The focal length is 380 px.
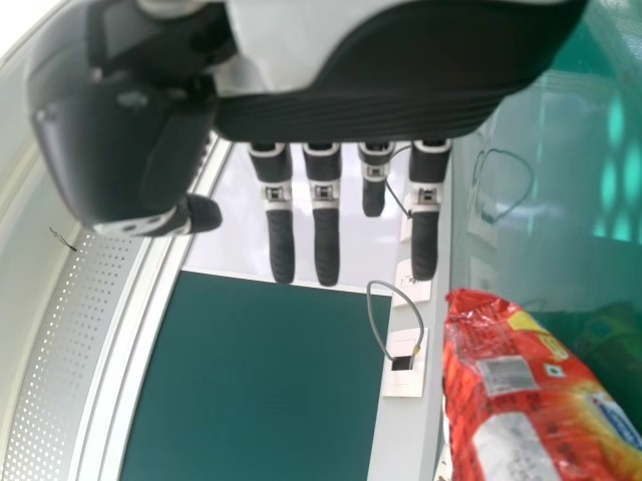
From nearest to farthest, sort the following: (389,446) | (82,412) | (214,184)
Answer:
1. (389,446)
2. (82,412)
3. (214,184)

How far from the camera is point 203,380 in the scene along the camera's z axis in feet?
2.204

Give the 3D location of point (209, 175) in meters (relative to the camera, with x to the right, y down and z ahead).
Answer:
(-0.352, -0.172, 0.958)

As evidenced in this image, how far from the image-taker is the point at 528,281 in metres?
0.221

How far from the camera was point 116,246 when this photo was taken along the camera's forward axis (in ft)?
2.935

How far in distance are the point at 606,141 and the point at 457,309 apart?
0.098 metres

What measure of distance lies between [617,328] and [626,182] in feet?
0.169

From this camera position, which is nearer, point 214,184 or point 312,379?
point 312,379

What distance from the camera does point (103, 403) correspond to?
680 millimetres

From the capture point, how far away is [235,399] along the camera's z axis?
0.644m

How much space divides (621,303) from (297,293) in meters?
0.652

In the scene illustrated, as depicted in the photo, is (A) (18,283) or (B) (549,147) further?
(A) (18,283)

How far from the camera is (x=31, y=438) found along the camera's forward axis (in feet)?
2.184

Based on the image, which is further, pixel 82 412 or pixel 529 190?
pixel 82 412

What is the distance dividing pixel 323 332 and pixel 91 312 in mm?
598

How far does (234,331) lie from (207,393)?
0.433 feet

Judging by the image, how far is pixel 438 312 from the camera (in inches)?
22.95

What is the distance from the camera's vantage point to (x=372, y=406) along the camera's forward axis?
0.597 meters

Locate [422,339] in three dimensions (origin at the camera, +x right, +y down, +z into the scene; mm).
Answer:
(122, 149, 550)

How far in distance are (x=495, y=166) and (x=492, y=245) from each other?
78 millimetres

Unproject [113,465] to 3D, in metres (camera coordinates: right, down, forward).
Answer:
(-0.470, 0.464, 0.610)

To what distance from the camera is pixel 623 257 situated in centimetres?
11.1

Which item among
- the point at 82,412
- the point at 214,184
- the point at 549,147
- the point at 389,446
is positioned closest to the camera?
the point at 549,147
